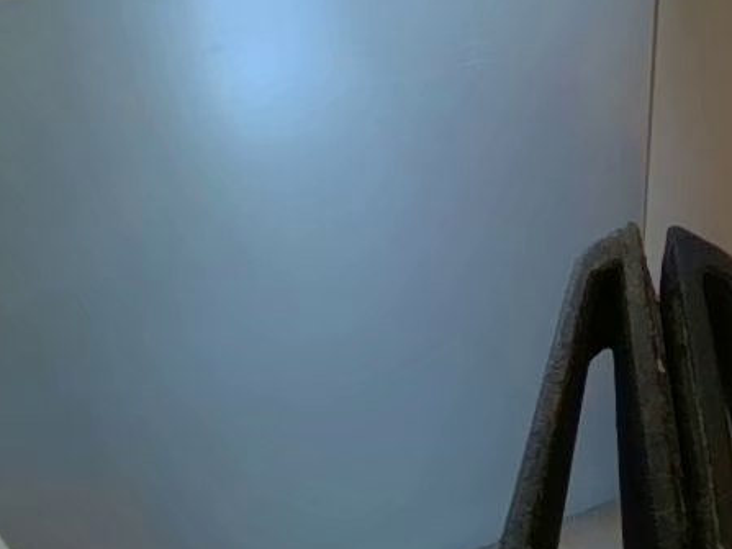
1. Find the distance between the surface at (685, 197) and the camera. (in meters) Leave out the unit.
1.035
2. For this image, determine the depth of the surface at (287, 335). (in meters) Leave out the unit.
0.931
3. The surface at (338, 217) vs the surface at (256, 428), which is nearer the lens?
surface at (338, 217)
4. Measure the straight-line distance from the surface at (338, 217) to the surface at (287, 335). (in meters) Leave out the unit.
0.127
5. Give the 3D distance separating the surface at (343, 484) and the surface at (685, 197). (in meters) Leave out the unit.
0.443
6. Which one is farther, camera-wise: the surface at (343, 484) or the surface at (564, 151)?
surface at (343, 484)
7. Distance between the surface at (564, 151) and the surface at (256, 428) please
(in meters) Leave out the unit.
0.373
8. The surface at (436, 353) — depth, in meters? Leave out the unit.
0.992
